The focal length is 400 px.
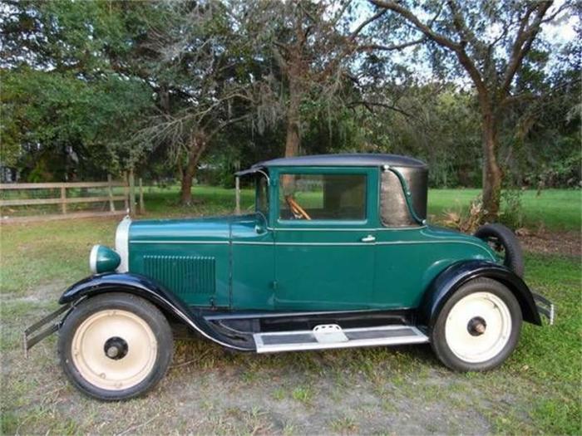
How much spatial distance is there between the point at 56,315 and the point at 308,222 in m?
2.09

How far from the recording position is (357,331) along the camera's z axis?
3.12 m

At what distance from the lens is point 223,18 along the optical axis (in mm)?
8984

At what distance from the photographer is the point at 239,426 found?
2.48 m

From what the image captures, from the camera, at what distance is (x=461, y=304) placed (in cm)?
321

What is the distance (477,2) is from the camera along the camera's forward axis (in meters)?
7.56

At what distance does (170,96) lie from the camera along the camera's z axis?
14227 mm

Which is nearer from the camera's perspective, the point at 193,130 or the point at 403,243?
the point at 403,243

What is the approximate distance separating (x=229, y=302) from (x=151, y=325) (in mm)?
659

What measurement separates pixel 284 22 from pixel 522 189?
25.6 ft

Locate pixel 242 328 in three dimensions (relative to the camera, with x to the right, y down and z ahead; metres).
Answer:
(-0.39, 0.88, 3.16)

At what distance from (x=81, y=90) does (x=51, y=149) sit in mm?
5327

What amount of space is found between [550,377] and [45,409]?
11.9 feet

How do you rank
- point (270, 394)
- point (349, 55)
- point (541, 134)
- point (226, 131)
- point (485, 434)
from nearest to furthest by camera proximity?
point (485, 434)
point (270, 394)
point (349, 55)
point (541, 134)
point (226, 131)

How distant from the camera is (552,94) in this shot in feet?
29.6

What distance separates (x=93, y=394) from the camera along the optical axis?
2713mm

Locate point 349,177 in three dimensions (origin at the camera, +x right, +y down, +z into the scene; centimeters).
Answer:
(46, -32, 313)

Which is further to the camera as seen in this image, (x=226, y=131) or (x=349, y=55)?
(x=226, y=131)

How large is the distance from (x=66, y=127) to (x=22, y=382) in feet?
30.4

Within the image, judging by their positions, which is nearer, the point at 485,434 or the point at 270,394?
the point at 485,434

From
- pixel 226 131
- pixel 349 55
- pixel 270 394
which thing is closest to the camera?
pixel 270 394

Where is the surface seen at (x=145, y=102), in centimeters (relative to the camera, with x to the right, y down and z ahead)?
(-424, -336, 1154)

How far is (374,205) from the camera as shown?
3.12 metres
